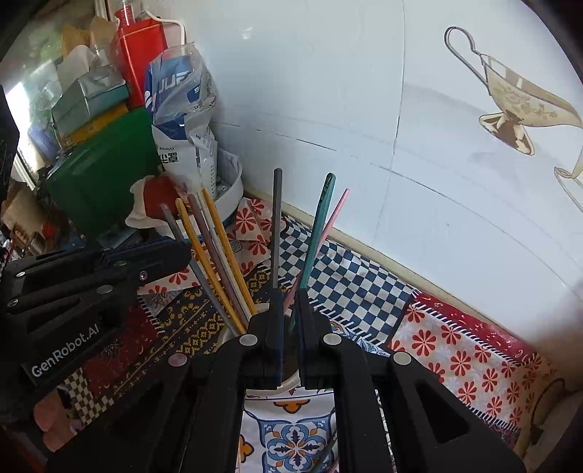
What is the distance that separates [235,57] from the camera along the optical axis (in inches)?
8.83

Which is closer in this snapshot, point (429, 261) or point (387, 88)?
point (387, 88)

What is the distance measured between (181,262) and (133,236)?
0.308 meters

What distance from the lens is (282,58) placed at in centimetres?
19.0

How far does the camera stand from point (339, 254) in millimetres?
341

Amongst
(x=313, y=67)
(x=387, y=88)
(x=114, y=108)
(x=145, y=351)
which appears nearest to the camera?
(x=387, y=88)

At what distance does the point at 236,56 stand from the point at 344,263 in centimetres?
34.1

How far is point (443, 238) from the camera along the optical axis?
20.7 centimetres

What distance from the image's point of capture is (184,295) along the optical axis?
0.340 meters

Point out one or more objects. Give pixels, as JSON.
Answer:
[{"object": "white cup", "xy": [266, 393]}]

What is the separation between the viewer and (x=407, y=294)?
11.17 inches

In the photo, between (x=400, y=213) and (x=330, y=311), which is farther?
(x=330, y=311)

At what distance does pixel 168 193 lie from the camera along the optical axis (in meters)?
0.322

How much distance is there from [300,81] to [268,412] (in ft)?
1.278

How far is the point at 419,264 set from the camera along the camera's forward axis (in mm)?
257

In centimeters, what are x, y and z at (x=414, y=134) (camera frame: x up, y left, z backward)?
(9.6, -11.7, -16.3)

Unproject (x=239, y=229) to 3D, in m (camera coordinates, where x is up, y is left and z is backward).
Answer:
(0.017, 0.073, -0.356)

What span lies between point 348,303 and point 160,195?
33.0 cm
